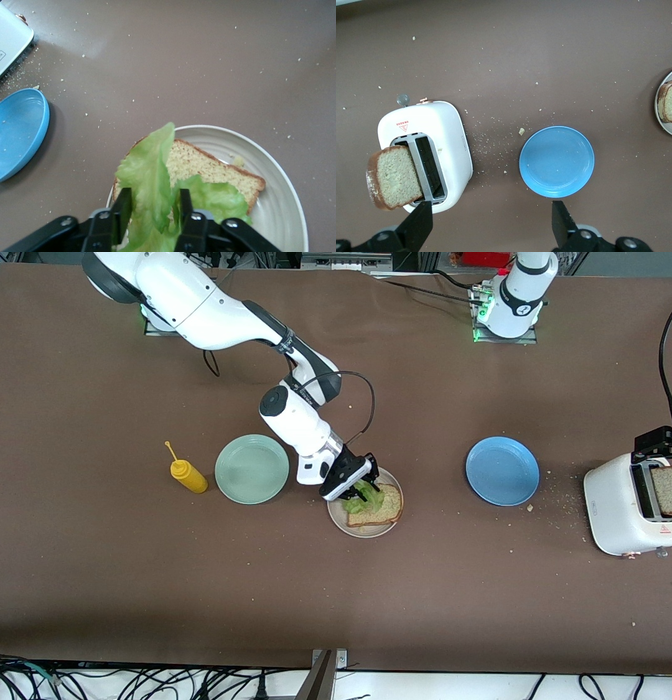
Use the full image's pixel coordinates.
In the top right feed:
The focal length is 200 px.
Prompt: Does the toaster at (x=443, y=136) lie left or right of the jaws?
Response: Left.

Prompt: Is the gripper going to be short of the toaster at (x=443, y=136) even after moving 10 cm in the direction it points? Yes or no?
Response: Yes.

